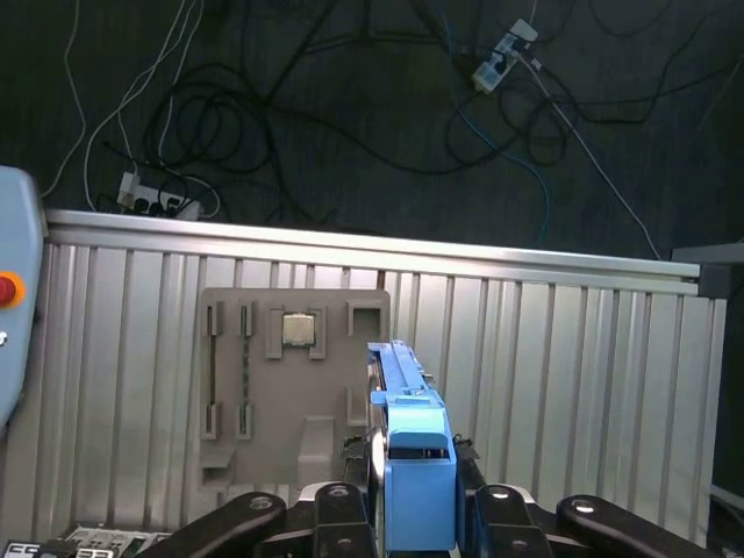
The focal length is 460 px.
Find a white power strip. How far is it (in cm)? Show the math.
Pixel: (492, 72)
Endpoints: (478, 89), (529, 26)
Apparent size = √((529 - 478)² + (89 - 26)²) = 81 px
Real size ≈ 24.4 cm
Depth = focal length × real size / apparent size = 460 × 24.4 / 81 = 138.6 cm
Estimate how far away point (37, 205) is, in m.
0.466
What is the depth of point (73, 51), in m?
1.306
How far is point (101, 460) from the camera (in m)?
0.502
